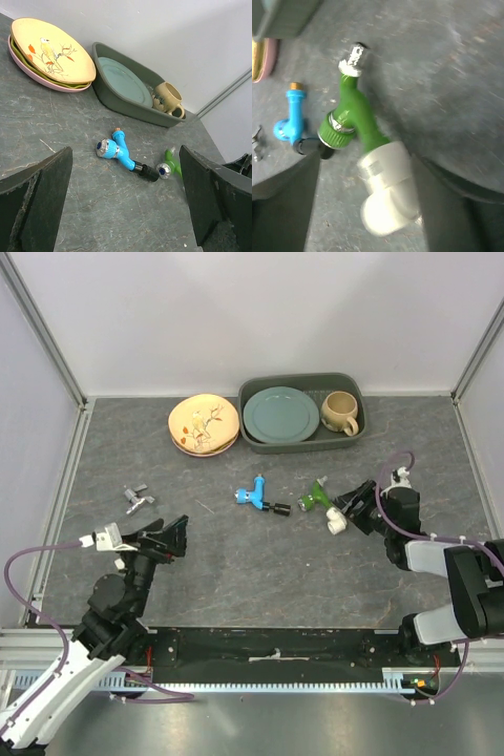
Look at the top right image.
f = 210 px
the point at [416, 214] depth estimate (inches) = 6
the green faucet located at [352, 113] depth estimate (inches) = 7
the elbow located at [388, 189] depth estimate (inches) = 6
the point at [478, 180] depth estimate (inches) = 5
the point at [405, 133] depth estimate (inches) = 7
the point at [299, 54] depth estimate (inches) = 13
